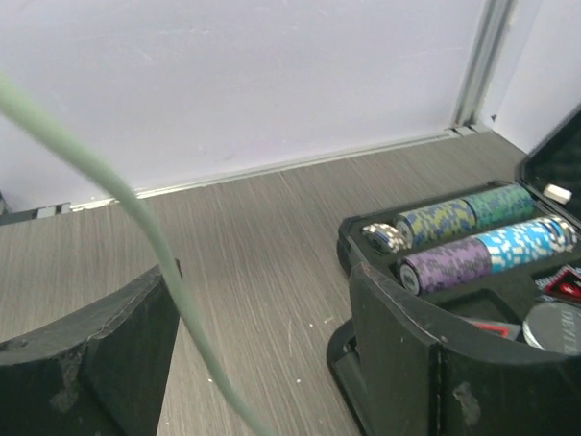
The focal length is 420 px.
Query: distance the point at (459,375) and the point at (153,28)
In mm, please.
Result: 521 millimetres
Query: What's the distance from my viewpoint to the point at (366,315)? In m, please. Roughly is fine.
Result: 0.12 metres
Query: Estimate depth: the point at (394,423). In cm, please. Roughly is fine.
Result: 10 centimetres
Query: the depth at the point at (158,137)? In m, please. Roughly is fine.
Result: 0.57 metres
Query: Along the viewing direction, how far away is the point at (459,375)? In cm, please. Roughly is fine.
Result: 6 centimetres
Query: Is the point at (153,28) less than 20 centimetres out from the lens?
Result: no
